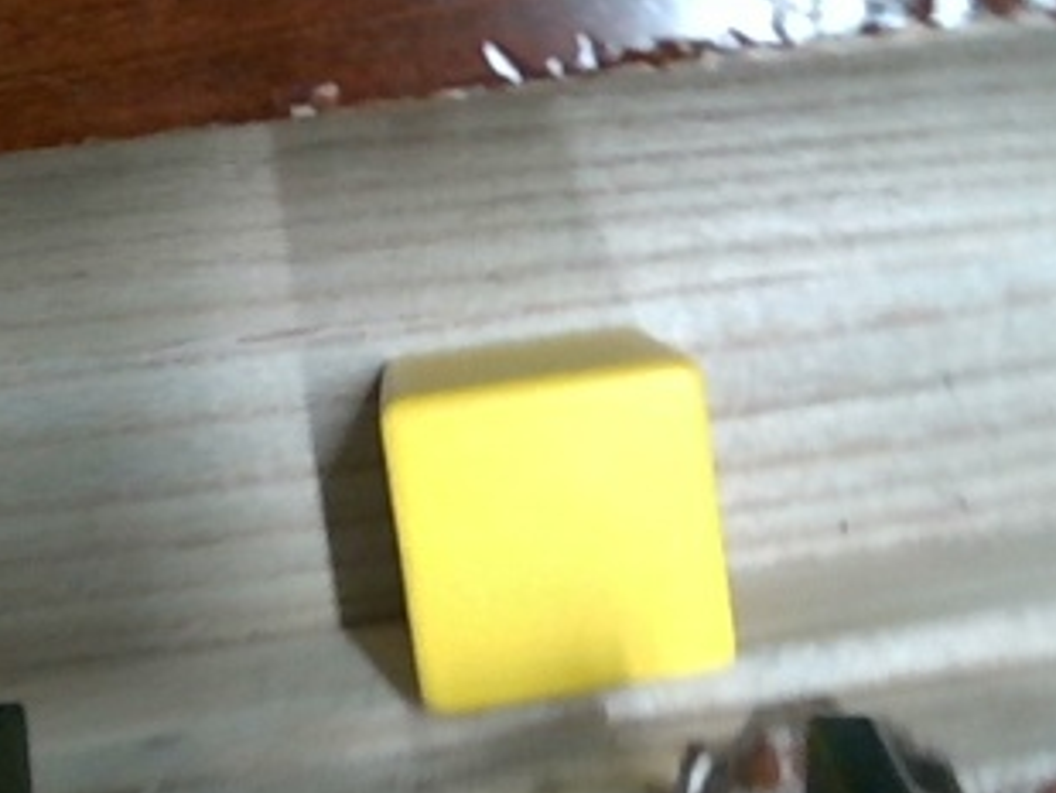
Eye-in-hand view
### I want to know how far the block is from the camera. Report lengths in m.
0.209 m

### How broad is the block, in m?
0.051 m

